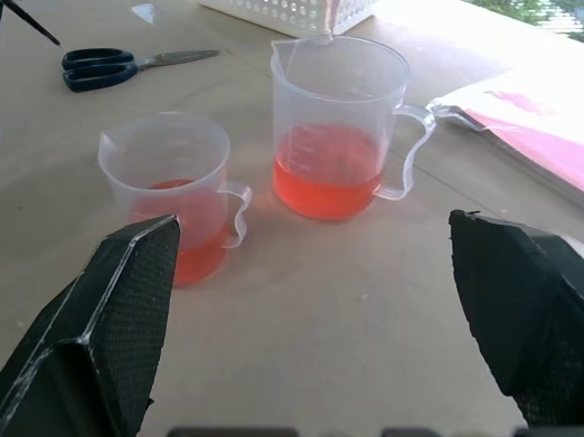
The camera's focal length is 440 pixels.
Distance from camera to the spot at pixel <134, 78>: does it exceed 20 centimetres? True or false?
True
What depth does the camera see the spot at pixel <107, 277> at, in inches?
About 2.6 inches
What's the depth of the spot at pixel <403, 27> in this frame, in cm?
About 62.9 centimetres
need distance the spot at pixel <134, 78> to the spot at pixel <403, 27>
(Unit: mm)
About 385 millimetres
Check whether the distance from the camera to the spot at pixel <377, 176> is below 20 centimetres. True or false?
False
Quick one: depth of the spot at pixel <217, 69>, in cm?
About 50.8 centimetres
